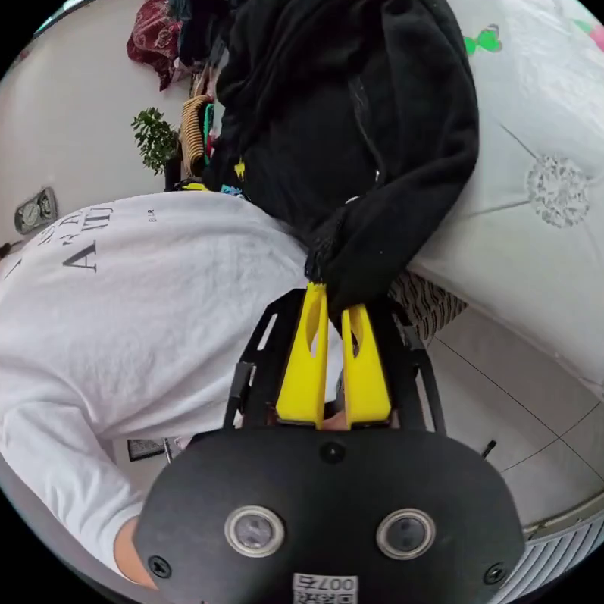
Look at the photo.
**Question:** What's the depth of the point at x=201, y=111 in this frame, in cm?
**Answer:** 66.2 cm

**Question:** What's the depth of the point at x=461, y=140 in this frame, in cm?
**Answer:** 7.8 cm

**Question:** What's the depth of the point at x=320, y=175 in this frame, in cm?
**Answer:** 18.8 cm

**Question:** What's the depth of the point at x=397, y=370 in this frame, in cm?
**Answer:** 6.9 cm

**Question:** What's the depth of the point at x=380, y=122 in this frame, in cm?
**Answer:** 11.3 cm

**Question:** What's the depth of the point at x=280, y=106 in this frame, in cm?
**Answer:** 19.9 cm

